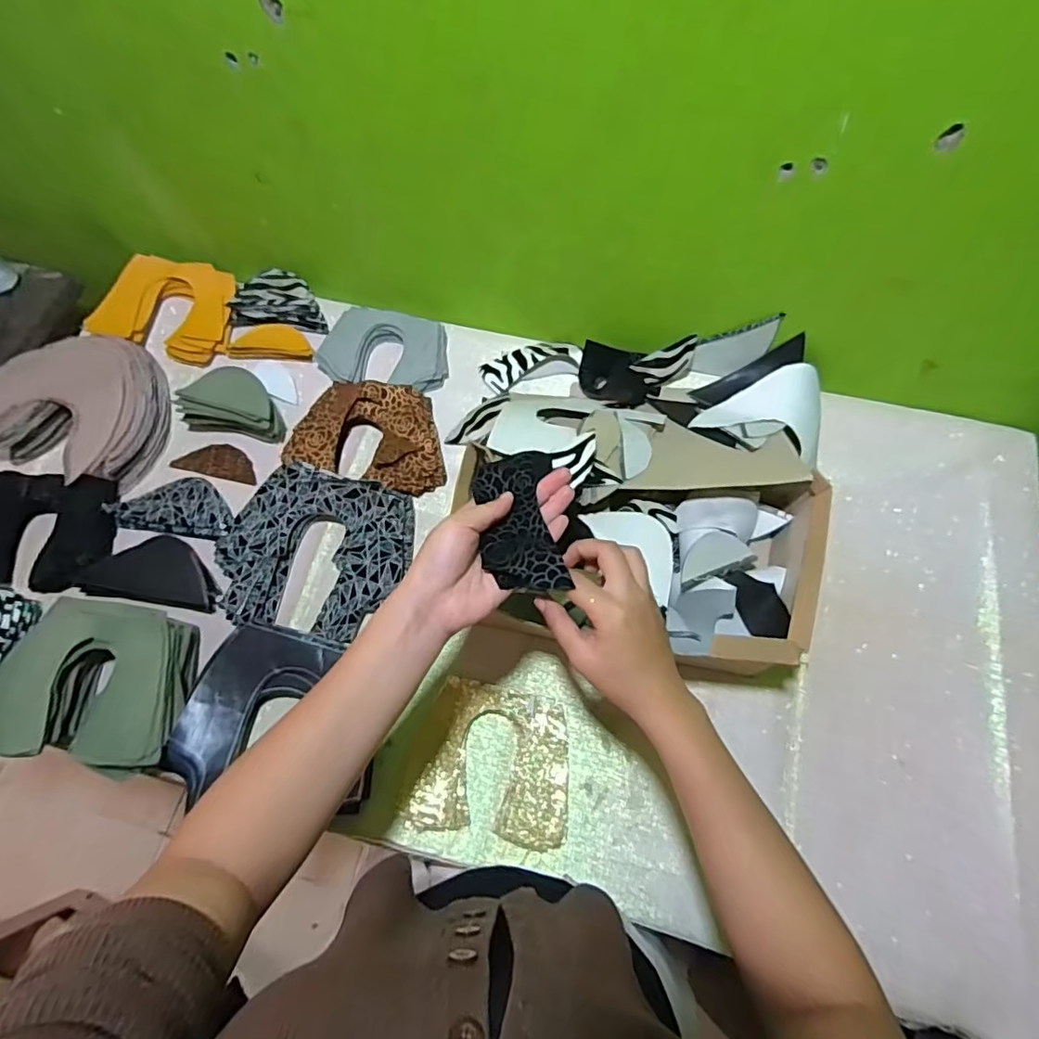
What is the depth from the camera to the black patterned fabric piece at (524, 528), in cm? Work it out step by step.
Opposite edges: (506, 456), (530, 594)
Real size across the view: about 10.4 cm
Apparent size = sqrt((530 - 506)^2 + (594 - 456)^2) = 140 px
Focal length: about 570 px
Distance = focal length * real size / apparent size = 570 * 10.4 / 140 = 42.3 cm
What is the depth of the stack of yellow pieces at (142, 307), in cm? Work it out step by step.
Opposite edges: (100, 302), (227, 342)
Real size across the view: about 17.8 cm
Apparent size = sqrt((227 - 100)^2 + (342 - 302)^2) = 133 px
Distance = focal length * real size / apparent size = 570 * 17.8 / 133 = 76.3 cm
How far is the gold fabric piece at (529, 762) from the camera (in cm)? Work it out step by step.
Opposite edges: (498, 685), (500, 839)
Real size across the view: about 14.8 cm
Apparent size = sqrt((500 - 498)^2 + (839 - 685)^2) = 154 px
Distance = focal length * real size / apparent size = 570 * 14.8 / 154 = 54.8 cm
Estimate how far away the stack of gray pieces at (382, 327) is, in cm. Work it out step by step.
Opposite edges: (316, 350), (448, 367)
Real size across the view: about 17.2 cm
Apparent size = sqrt((448 - 316)^2 + (367 - 350)^2) = 133 px
Distance = focal length * real size / apparent size = 570 * 17.2 / 133 = 73.7 cm
